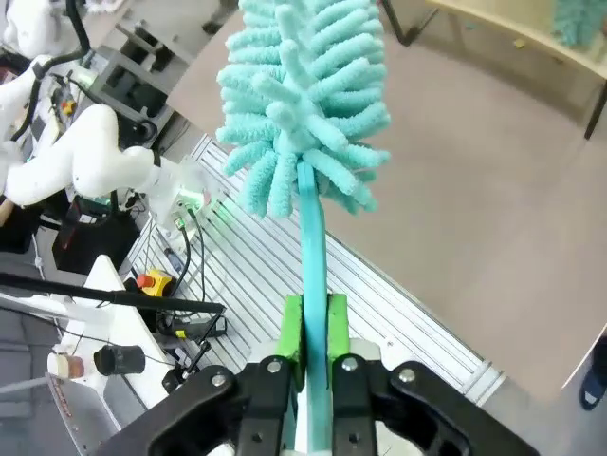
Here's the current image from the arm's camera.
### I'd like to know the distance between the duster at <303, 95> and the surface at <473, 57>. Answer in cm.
~60.2 centimeters

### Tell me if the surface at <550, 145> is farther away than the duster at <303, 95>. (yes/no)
yes

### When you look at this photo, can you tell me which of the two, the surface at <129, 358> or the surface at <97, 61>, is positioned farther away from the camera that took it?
the surface at <97, 61>

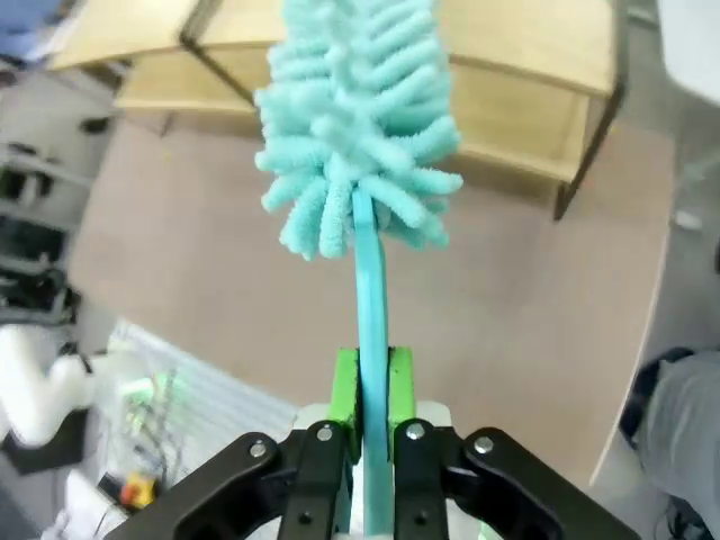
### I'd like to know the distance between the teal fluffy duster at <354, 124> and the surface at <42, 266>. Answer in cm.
~240.6 centimeters

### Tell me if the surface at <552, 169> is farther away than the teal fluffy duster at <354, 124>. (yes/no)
yes

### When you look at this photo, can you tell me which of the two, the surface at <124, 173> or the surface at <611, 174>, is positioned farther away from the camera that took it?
the surface at <124, 173>

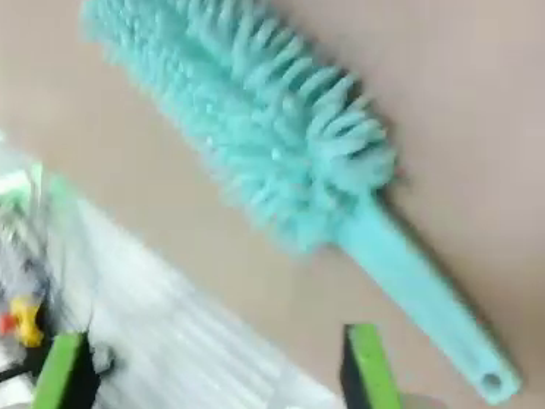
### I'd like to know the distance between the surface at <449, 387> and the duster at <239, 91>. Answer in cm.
~22.3 centimeters

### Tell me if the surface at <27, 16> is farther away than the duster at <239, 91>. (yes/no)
yes

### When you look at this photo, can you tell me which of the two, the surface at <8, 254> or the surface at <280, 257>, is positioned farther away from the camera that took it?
the surface at <8, 254>

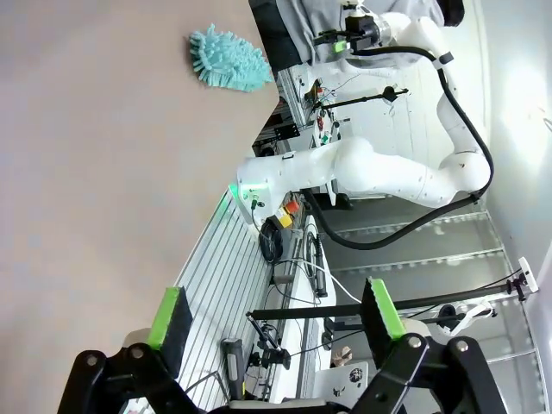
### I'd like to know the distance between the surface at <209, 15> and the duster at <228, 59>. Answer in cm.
~12.9 centimeters

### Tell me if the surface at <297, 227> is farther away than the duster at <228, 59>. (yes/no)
yes

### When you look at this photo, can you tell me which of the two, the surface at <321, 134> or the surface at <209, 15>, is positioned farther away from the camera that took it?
the surface at <321, 134>

